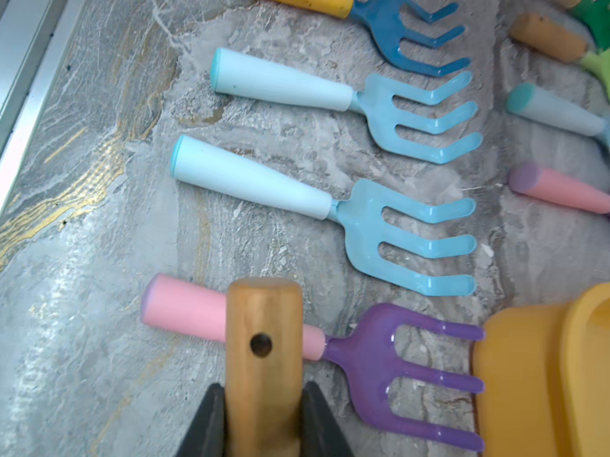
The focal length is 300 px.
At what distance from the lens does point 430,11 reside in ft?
1.06

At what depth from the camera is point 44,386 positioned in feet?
0.43

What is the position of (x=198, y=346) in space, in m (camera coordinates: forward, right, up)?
(0.165, -0.063, -0.064)

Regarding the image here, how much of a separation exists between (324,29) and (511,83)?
0.21 meters

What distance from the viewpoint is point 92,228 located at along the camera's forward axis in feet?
0.52

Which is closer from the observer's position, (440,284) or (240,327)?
(240,327)

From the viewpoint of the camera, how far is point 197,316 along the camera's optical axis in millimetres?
149

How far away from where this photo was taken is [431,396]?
0.22m

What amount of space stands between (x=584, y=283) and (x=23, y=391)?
16.85 inches

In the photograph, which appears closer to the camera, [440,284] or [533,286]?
[440,284]

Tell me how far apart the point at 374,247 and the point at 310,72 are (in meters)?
0.14

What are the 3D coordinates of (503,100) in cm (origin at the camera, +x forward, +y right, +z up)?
(33.2, 19.7, 12.0)

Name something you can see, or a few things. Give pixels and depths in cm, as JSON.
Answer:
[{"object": "hand rake", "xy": [264, 337], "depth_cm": 7.8}]

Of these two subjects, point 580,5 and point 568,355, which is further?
point 580,5

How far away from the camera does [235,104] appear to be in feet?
0.70

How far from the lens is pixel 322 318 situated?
0.20 metres

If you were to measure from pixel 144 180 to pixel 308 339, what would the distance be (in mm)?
135

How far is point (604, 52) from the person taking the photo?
0.39 m
